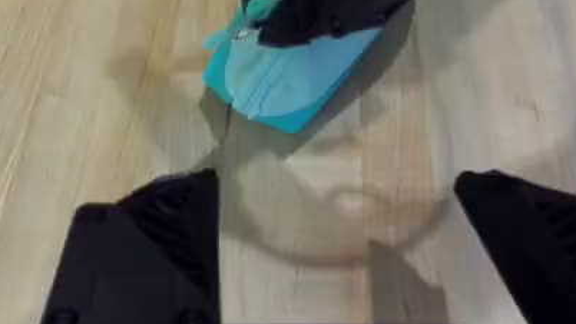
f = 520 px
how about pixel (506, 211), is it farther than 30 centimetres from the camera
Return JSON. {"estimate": false}
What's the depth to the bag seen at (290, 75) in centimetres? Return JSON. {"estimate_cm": 31.5}
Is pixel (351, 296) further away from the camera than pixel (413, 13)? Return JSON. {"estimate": false}
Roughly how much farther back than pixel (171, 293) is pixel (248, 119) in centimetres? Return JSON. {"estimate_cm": 24.5}
